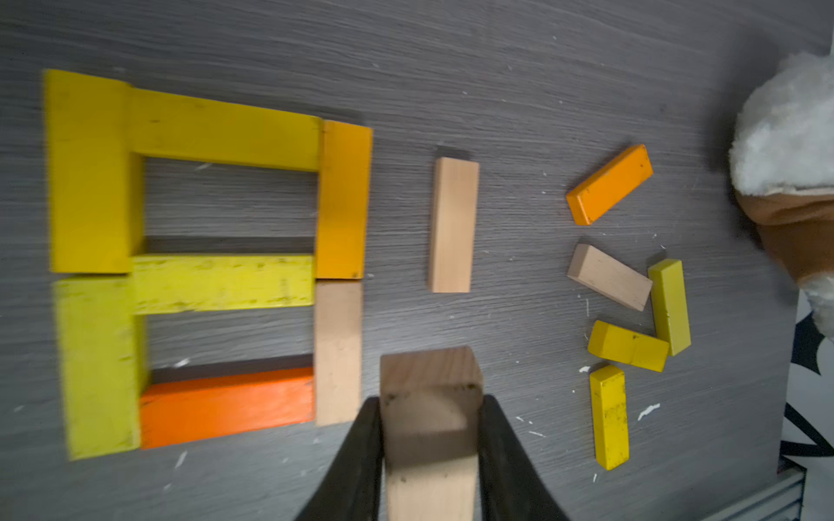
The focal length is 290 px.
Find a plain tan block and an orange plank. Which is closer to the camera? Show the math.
Plain tan block: pixel (595, 270), depth ≈ 25.8 cm
Orange plank: pixel (206, 407), depth ≈ 16.9 cm
Comparison: 16.9 < 25.8
Closer to the camera: orange plank
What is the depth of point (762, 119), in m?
0.278
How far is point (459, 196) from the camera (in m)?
0.208
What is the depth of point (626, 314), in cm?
29.6
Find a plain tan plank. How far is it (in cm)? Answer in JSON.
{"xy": [456, 174], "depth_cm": 20.6}
